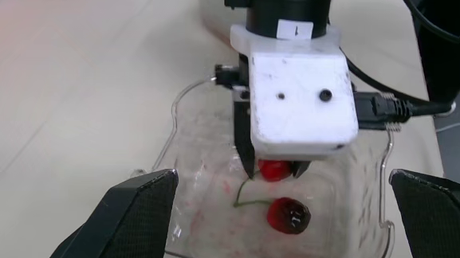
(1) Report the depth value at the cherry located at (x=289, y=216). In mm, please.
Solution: It's 235 mm away.
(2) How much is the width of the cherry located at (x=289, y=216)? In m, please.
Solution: Roughly 0.032 m.
